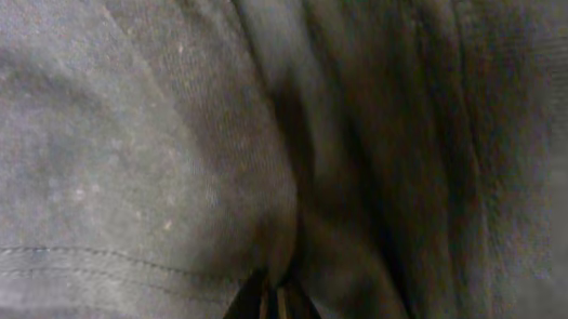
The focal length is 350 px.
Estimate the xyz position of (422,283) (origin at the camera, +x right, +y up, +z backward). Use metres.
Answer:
(0.039, -0.035, -0.100)

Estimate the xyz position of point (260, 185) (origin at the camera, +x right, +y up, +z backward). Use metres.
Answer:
(-0.007, -0.008, -0.102)

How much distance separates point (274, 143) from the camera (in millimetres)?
101

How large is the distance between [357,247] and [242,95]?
2.12 inches

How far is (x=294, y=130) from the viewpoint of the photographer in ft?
0.331

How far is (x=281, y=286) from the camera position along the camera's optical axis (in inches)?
3.42

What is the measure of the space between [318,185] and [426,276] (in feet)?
0.131

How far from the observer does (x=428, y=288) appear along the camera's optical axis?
3.95 inches

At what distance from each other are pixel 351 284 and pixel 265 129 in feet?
0.162

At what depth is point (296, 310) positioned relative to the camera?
6.8cm

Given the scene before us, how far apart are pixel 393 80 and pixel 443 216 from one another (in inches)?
1.62

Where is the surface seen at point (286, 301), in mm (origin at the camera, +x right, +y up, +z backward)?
(0, -29, -72)

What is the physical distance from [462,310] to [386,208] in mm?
36

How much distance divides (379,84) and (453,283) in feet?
0.198

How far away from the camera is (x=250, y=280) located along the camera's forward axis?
0.083 m

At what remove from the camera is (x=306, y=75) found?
0.099m

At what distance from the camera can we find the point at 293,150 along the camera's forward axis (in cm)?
10.1

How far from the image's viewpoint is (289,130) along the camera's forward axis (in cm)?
10.1
